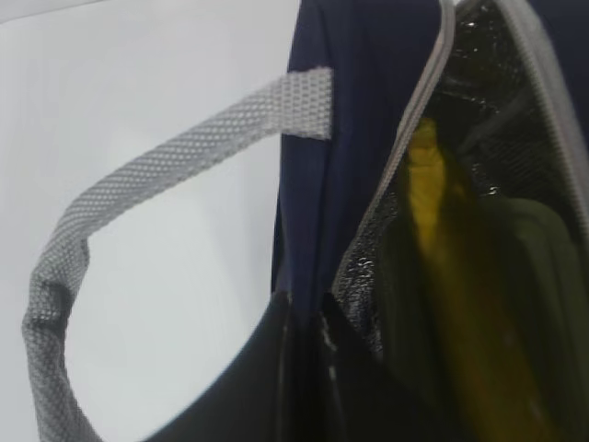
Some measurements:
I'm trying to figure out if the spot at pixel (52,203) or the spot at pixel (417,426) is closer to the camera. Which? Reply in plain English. That would be the spot at pixel (417,426).
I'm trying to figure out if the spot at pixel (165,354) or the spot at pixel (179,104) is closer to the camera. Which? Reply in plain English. That would be the spot at pixel (165,354).
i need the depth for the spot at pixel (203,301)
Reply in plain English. About 31.5 cm.
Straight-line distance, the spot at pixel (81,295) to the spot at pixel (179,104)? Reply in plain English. Roughly 16.0 cm in a straight line.
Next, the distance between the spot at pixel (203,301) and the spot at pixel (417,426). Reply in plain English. The distance is about 26.6 cm.
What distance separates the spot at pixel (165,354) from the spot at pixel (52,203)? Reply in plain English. ~14.7 cm
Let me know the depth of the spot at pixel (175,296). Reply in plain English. It's 31.8 cm away.
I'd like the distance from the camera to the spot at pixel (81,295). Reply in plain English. About 32.8 cm.
